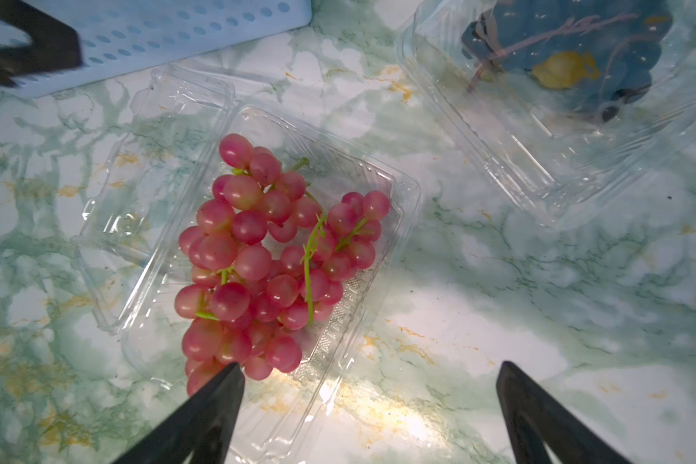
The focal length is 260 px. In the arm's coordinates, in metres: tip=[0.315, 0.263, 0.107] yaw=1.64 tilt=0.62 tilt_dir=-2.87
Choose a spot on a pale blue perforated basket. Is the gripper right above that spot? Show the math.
Pale blue perforated basket: at (137, 34)
Spot straight below the gripper: (383, 324)
Error right in the picture ≈ -0.201 m
Error up in the picture ≈ 0.215 m
Picture right, in the arm's axes = (cos(yaw), sin(yaw)) = (cos(1.64), sin(1.64)) = (-0.069, 0.998)
Picture up, in the arm's axes = (-sin(yaw), cos(yaw)) = (-0.998, -0.069)
Move = error right · picture right + error up · picture up = -0.201 · (-0.069, 0.998) + 0.215 · (-0.998, -0.069) = (-0.201, -0.215) m
New position = tip + move = (0.315, 0.263) + (-0.201, -0.215) = (0.114, 0.048) m
Distance to move = √((-0.201)² + (-0.215)²) = 0.294 m
Lined up (within 0.02 m)? 0.294 ≥ 0.02, so no
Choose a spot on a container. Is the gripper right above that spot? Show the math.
Container: at (570, 90)
Spot straight below the gripper: (383, 324)
Error right in the picture ≈ 0.134 m
Error up in the picture ≈ 0.155 m
Picture right, in the arm's axes = (cos(yaw), sin(yaw)) = (cos(1.64), sin(1.64)) = (-0.069, 0.998)
Picture up, in the arm's axes = (-sin(yaw), cos(yaw)) = (-0.998, -0.069)
Move = error right · picture right + error up · picture up = 0.134 · (-0.069, 0.998) + 0.155 · (-0.998, -0.069) = (-0.164, 0.123) m
New position = tip + move = (0.315, 0.263) + (-0.164, 0.123) = (0.151, 0.386) m
Distance to move = √((-0.164)² + 0.123²) = 0.205 m
Lined up (within 0.02 m)? 0.205 ≥ 0.02, so no
